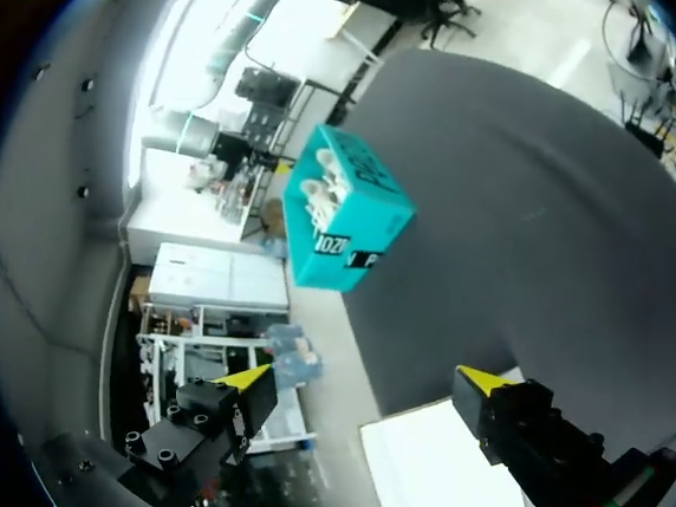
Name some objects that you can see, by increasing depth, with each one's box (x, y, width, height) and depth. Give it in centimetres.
- turquoise box: [282, 125, 133, 167], 46.3 cm
- white plastic object: [323, 171, 27, 33], 56.1 cm
- white plastic object: [306, 203, 30, 32], 64.8 cm
- white plastic object: [300, 178, 25, 23], 72.1 cm
- metal shelving rack: [136, 304, 181, 150], 231.7 cm
- metal shelving rack: [242, 79, 78, 160], 240.7 cm
- white cabinet: [149, 243, 139, 67], 242.7 cm

